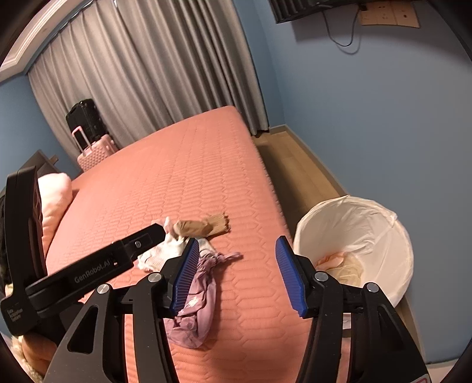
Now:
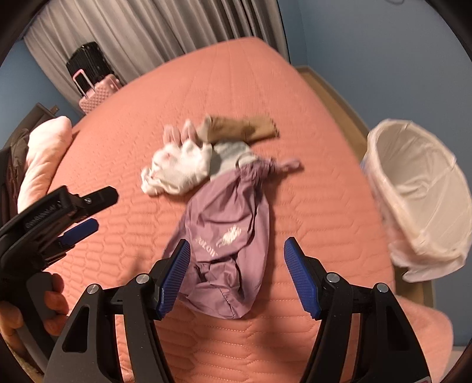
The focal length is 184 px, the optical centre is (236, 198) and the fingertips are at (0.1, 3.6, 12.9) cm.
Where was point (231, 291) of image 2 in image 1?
[191, 332]
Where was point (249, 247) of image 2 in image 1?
[203, 309]
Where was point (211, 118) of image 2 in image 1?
[181, 223]
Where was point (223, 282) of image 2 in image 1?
[186, 327]
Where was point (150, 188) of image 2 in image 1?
[144, 268]
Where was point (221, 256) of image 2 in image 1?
[187, 313]
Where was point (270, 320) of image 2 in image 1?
[219, 351]
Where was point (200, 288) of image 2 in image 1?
[174, 330]
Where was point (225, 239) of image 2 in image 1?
[189, 304]
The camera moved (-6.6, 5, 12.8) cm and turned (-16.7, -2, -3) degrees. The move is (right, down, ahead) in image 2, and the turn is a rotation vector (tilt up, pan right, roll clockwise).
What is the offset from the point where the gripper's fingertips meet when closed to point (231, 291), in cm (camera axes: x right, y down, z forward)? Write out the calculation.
Same point in image 1: (191, 332)
Lens distortion: too large to triangulate
Depth ≈ 15.0 cm
Right of the camera ≈ -0.4 cm
Down from the camera ≈ 8.4 cm
Offset = (right, down, depth) − fingertips = (-0.4, 8.4, 15.0) − (0.1, 3.6, 12.9) = (-0.5, 4.8, 2.1) cm
Between the fingers? no
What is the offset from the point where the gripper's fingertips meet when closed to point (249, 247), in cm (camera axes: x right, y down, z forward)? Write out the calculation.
Same point in image 1: (203, 309)
Lens distortion: too large to triangulate
Depth ≈ 17.9 cm
Right of the camera = (x − centre x) × depth / focal length = (249 − 236) × 17.9 / 184 = 1.3 cm
Down from the camera = (y − centre y) × depth / focal length = (247 − 198) × 17.9 / 184 = 4.8 cm
Offset = (right, down, depth) − fingertips = (1.3, 4.8, 17.9) − (0.1, 3.6, 12.9) = (1.2, 1.2, 5.0) cm
Between the fingers? no
